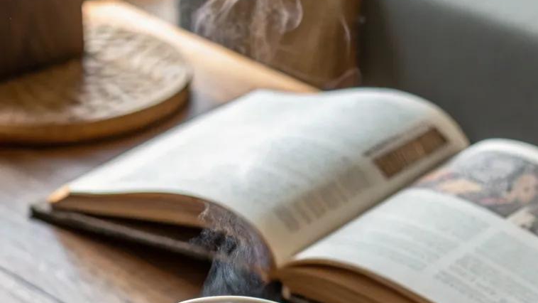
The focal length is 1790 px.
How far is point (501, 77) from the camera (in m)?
1.559
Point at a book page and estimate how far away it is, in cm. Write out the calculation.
Position in the image: (289, 158)
Edge pixels: (70, 188), (465, 138)
Size in the image = √((465 - 70)² + (188 - 138)²) = 398 px
Real size ≈ 24.6 cm
Distance = focal length × real size / size in the image = 1790 × 24.6 / 398 = 110.6 cm
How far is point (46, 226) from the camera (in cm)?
109.6
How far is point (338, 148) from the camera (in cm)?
111.0
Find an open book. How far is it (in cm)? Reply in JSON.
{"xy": [414, 225], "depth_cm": 103.4}
